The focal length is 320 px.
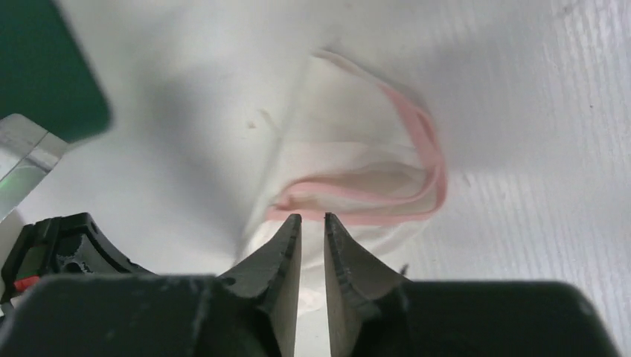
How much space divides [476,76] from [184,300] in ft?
0.505

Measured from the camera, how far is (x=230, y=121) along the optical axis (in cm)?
22.9

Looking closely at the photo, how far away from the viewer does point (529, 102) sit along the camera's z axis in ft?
0.457

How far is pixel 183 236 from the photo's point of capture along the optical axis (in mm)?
320

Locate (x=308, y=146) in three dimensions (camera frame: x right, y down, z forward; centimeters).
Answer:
(-0.4, -2.0, 20.6)

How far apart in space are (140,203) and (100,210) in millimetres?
93

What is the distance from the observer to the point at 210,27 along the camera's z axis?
20.5 centimetres

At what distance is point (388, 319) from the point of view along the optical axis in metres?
0.039

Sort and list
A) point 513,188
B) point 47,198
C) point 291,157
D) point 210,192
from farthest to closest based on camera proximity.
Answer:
point 47,198 > point 210,192 > point 291,157 > point 513,188

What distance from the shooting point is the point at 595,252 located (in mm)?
151

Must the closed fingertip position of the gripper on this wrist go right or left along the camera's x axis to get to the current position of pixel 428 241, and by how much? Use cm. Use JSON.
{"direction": "right", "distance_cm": 7.0}

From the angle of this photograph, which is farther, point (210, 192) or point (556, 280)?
point (210, 192)

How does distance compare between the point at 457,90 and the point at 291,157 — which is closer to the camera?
the point at 457,90

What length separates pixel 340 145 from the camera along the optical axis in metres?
0.194

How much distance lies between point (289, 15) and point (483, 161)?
0.128 m

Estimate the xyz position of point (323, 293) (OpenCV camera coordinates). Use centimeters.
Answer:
(0.7, 9.3, 25.5)

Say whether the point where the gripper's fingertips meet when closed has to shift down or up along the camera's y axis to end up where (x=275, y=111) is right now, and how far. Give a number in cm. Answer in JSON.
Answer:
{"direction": "up", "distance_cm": 6.0}

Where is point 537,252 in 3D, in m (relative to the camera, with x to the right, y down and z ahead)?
(0.116, 0.039, 0.164)

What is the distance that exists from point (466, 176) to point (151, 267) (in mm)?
364

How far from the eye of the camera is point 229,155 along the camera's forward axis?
0.799 ft

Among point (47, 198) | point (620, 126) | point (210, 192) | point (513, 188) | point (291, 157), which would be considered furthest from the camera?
point (47, 198)

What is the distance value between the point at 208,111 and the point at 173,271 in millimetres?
214

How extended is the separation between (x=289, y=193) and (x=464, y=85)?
0.429 feet

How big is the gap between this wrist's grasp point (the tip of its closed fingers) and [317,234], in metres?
0.087

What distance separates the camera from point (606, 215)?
14.3cm

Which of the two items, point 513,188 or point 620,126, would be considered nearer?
point 620,126

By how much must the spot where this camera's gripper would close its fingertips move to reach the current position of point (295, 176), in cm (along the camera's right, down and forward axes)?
(-1.1, -1.8, 7.2)
